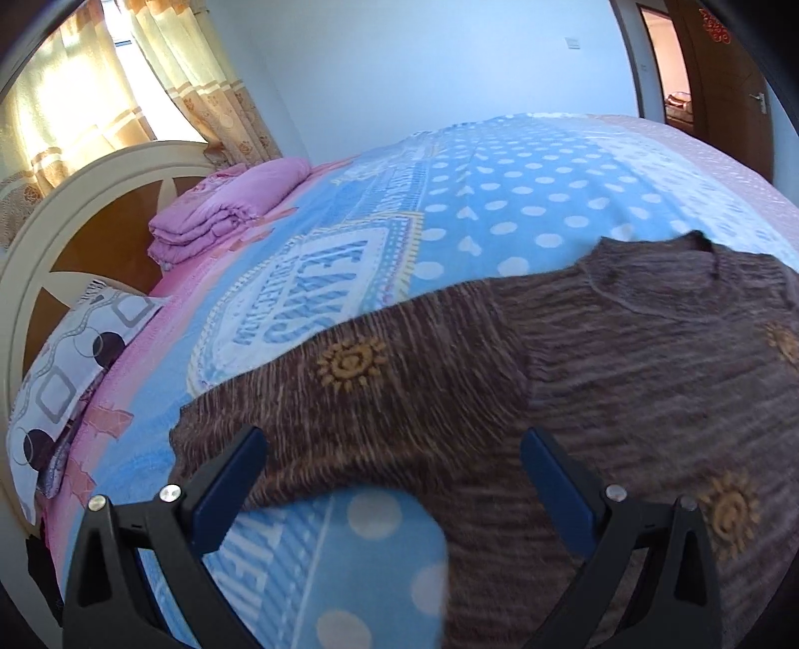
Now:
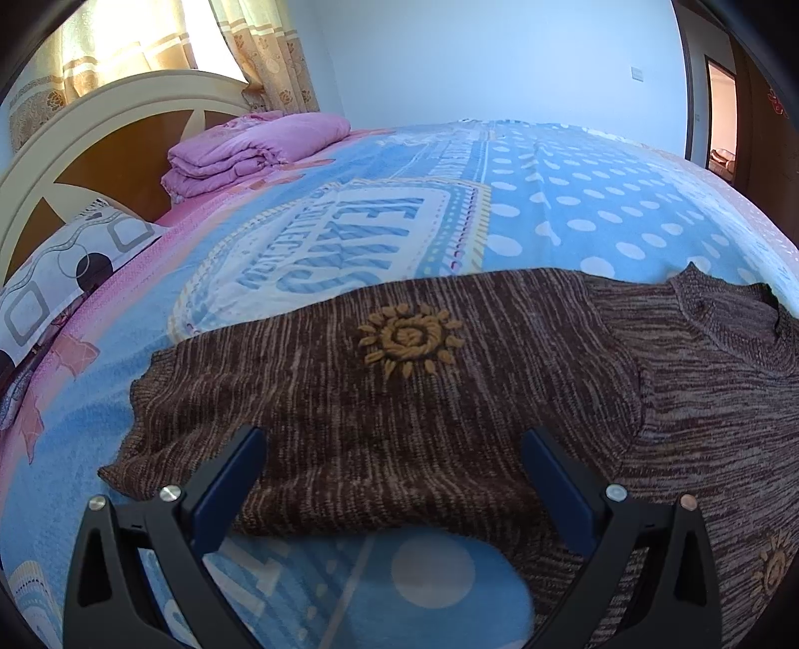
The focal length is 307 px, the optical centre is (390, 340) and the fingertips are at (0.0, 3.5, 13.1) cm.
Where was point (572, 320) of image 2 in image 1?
[476, 322]
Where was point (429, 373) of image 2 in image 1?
[362, 385]
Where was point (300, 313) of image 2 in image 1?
[281, 359]
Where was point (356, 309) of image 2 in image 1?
[316, 349]
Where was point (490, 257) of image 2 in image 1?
[416, 283]
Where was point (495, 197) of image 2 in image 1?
[426, 223]
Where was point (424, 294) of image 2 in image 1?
[362, 328]
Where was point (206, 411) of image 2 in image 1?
[226, 439]
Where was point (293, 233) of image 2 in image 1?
[270, 291]
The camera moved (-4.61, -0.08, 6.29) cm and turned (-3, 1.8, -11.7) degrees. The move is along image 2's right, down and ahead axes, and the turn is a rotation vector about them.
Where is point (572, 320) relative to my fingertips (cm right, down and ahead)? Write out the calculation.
Match in image 1: (476, 322)
Lens distortion: too large to triangulate
Estimated depth ≈ 14.6 cm
Right of the camera ≈ 9.9 cm
Down from the camera ≈ -1.1 cm
From the fingertips = (right, down, depth) - fingertips = (9.9, -1.1, 14.6) - (0.0, 3.5, 13.1) = (9.9, -4.6, 1.5) cm
Between the fingers? no
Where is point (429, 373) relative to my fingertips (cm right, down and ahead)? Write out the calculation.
Match in image 1: (362, 385)
Lens distortion: small
Corrected for the turn = (362, 385) rotated by (3, -1.8, 11.7) degrees = (346, 361)
Parallax in x = 346 - 429 = -83 px
Pixels from centre = 346 - 390 = -44 px
Depth = (focal length × move right - pixels from centre × move ahead) / parallax = (307 × (-4.61) - (-44) × 6.29) / (-83) = (-1415.27 - (-276.76)) / (-83) = -1138.51 / (-83) = 13.7 cm
Right of the camera = (x - centre x) × depth / focal length = (429 - 390) × 13.7 / 307 = 1.7 cm
Down from the camera = (y - centre y) × depth / focal length = (373 - 340) × 13.7 / 307 = 1.5 cm
From the fingertips = (right, down, depth) - fingertips = (1.7, 1.5, 13.7) - (0.0, 3.5, 13.1) = (1.7, -2.0, 0.6) cm
Between the fingers? maybe
